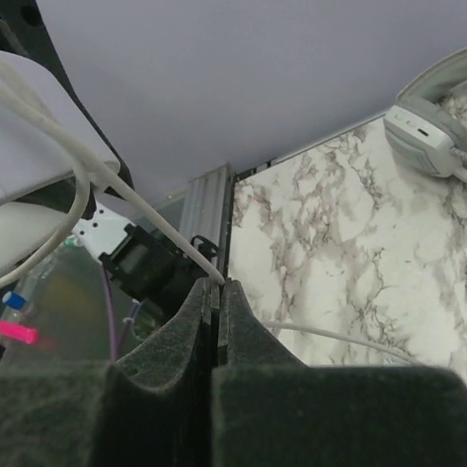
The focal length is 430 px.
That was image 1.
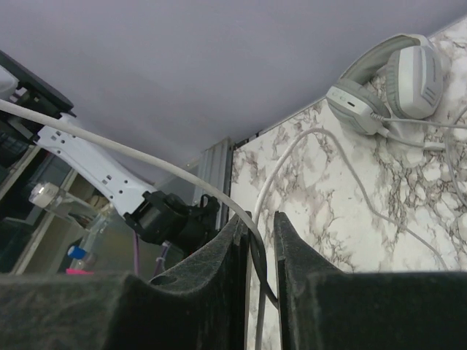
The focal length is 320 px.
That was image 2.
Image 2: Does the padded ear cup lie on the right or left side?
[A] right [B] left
A
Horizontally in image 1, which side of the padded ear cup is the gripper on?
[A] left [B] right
A
